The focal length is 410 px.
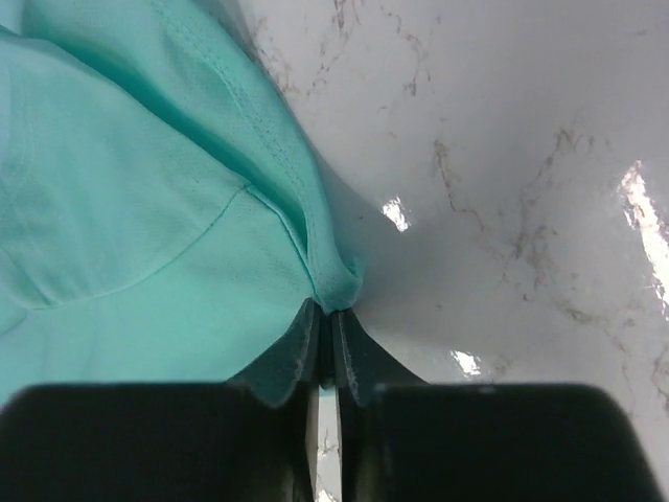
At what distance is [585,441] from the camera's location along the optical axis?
0.031 meters

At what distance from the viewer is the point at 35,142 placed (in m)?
0.195

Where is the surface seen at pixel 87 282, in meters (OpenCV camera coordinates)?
(-0.129, 0.016, 0.213)

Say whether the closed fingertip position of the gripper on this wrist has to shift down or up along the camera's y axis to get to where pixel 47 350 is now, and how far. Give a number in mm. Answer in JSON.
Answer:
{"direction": "down", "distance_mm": 41}

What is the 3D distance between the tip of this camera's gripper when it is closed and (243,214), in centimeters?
4.7

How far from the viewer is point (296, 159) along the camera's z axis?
0.137 m

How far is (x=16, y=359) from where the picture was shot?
0.883ft

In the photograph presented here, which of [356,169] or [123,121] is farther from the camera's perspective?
[123,121]

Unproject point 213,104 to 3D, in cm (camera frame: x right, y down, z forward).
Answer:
(-4.2, -5.3, 14.5)

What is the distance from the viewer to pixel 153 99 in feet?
0.511

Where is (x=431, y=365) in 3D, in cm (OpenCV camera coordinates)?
(3.4, 3.9, 14.2)

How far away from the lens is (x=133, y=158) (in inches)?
6.67

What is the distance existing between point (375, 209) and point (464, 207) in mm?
28

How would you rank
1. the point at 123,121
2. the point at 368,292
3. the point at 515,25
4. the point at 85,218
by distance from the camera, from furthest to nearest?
the point at 85,218, the point at 123,121, the point at 368,292, the point at 515,25

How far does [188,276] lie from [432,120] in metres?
0.120

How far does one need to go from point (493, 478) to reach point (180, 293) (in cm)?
17.4

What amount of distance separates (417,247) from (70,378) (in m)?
0.239

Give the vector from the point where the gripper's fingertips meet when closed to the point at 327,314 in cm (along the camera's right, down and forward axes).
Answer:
(0.0, 0.1, -0.7)

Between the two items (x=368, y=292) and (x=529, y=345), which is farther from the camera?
(x=368, y=292)

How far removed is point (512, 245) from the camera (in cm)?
11.6

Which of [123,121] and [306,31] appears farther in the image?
[123,121]

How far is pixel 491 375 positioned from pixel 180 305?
13.4 cm

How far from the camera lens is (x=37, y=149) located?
197 mm

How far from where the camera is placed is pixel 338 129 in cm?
13.0

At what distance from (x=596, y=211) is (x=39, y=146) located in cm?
23.2

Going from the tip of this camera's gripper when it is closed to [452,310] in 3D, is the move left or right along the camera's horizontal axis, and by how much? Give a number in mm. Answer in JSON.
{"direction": "right", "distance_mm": 40}

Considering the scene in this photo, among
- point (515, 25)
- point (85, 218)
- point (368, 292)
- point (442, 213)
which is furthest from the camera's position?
point (85, 218)
